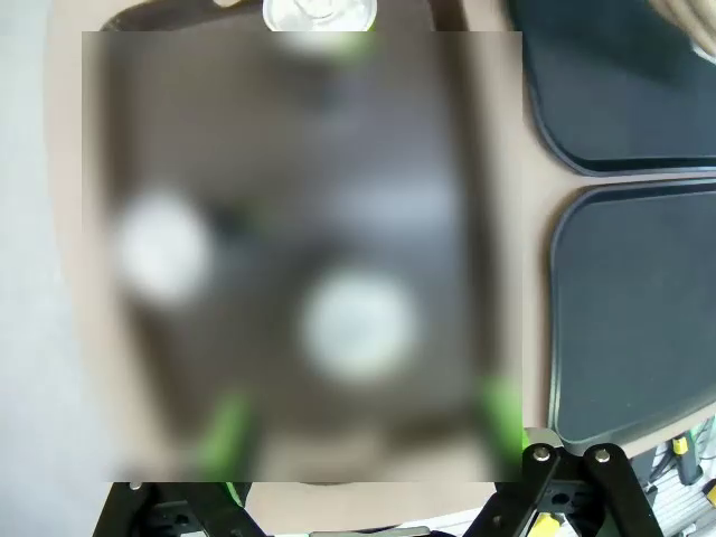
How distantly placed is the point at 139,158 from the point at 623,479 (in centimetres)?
34.5

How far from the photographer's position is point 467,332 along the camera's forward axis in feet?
1.026

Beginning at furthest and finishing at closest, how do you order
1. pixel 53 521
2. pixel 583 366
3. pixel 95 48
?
1. pixel 53 521
2. pixel 583 366
3. pixel 95 48

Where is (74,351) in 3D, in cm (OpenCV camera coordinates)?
(-26.8, 7.4, 31.4)

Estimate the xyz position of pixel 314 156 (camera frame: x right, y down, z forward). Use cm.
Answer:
(-3.1, -8.5, 28.4)

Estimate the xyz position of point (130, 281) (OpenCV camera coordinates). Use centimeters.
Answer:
(-18.7, 0.6, 29.8)

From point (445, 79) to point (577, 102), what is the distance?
115 mm

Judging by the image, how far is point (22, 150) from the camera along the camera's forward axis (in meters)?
0.274

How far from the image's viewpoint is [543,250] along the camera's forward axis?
30.2 centimetres

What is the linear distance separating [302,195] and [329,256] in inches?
1.94

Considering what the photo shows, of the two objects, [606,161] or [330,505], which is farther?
[330,505]

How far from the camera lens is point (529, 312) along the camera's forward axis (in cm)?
31.2

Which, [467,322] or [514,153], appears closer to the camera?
[514,153]

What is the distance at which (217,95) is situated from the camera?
273 millimetres

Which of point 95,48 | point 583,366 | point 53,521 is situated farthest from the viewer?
point 53,521

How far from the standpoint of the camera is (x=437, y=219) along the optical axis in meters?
0.295

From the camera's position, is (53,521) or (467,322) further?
(53,521)

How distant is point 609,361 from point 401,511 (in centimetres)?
24.7

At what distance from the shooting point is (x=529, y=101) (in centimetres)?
27.9

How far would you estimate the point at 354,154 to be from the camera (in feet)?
0.933

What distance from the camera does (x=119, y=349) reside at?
1.023 ft

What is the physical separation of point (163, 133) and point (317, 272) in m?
0.163

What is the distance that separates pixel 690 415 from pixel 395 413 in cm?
37.2
